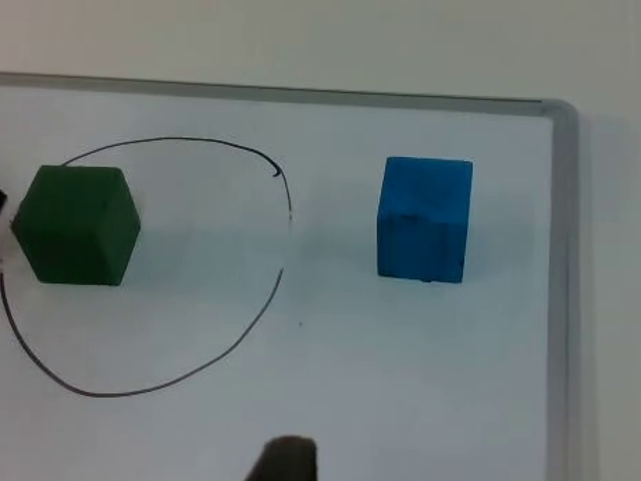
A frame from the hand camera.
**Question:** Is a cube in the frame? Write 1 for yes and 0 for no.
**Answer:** 1

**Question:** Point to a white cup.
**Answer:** No white cup in view, so I can't say.

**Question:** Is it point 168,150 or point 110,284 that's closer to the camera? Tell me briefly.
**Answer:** Point 110,284 is closer to the camera.

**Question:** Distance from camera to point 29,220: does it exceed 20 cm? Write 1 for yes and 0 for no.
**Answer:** 1

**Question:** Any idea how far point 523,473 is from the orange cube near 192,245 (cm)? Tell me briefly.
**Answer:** I can't tell, because I don't see any orange cube.

